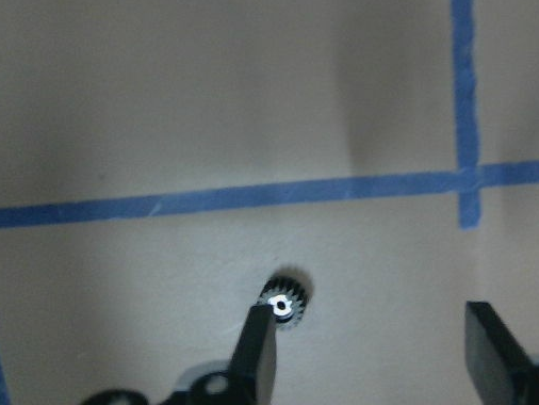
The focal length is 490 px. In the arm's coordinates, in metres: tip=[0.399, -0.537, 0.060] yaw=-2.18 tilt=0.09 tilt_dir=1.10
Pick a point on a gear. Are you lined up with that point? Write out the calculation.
Gear: pixel (283, 293)
Where the gripper would land: (372, 259)
Error right in the image: about -0.042 m
Error up in the image: about -0.016 m
Image right, in the arm's axes = (cos(yaw), sin(yaw)) = (cos(-2.18), sin(-2.18)) = (-0.572, -0.820)
Image up, in the arm's axes = (-sin(yaw), cos(yaw)) = (0.820, -0.572)
Move = error right * image right + error up * image up = -0.042 * (-0.572, -0.820) + (-0.016) * (0.820, -0.572) = (0.011, 0.044) m
New position = tip + move = (0.399, -0.537) + (0.011, 0.044) = (0.410, -0.493) m
Distance to move = sqrt(0.011^2 + 0.044^2) = 0.045 m
Lined up (within 0.02 m)? 0.045 >= 0.02, so no
